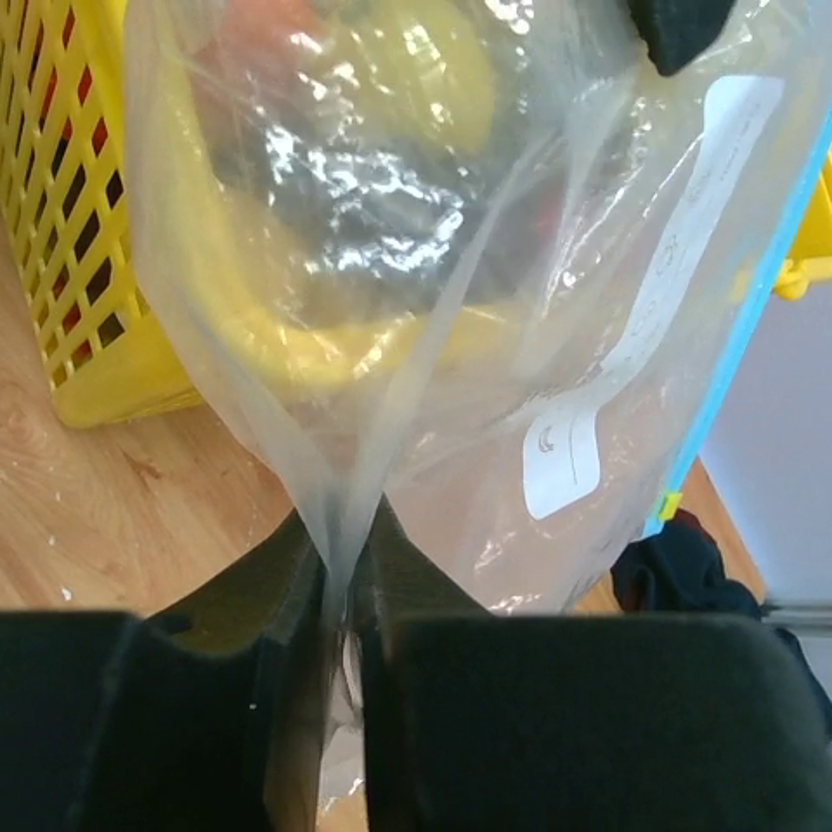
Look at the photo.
**Which side of the fingers is the basket near column 40, row 59 on, and how far over, in centimetres?**
11.2 left

**if the hand moves 30 cm straight ahead, does it still fall short of the basket near column 40, row 59
Write 1 for yes and 0 for no.**
0

